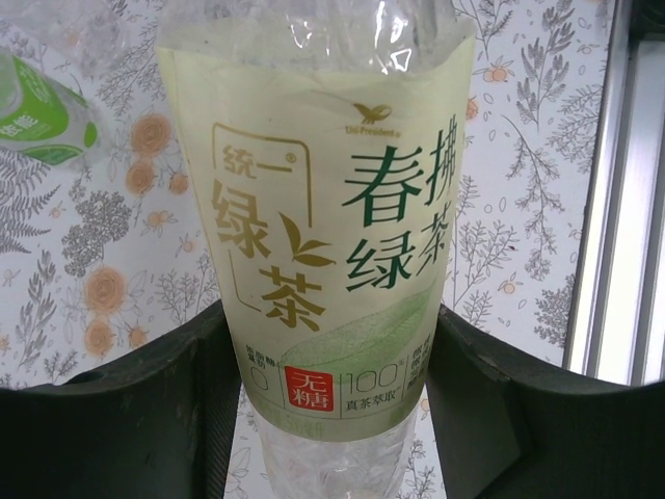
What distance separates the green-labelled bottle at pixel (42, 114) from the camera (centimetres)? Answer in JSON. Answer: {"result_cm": 30.2}
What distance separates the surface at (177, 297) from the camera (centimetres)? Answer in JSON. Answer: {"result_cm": 34.9}
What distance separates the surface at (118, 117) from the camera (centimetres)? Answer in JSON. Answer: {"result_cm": 38.0}
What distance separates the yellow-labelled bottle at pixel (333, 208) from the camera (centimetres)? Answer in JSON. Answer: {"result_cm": 6.9}
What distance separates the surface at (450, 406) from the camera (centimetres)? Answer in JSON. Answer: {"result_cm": 10.7}
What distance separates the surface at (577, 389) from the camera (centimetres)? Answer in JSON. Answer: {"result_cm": 6.7}
